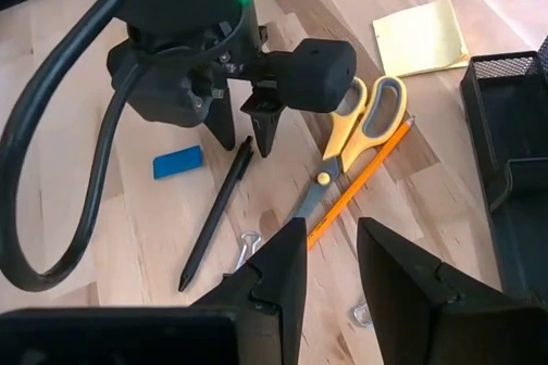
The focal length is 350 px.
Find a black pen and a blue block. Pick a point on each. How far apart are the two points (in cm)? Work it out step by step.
Black pen: pixel (245, 153), depth ≈ 31.6 cm
Blue block: pixel (179, 162), depth ≈ 32.6 cm
Gap across the image ≈ 6.3 cm
Depth gap = 32.6 - 31.6 = 1.0 cm
Distance = sqrt(gap across the image^2 + depth gap^2) = sqrt(6.3^2 + 1.0^2) = 6.4 cm
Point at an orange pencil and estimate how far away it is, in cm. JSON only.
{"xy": [403, 127], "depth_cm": 30.4}
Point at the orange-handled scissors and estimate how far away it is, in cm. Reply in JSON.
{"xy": [356, 136], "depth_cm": 30.2}
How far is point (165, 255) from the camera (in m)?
0.293
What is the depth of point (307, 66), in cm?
22.5
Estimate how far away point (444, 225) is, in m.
0.270
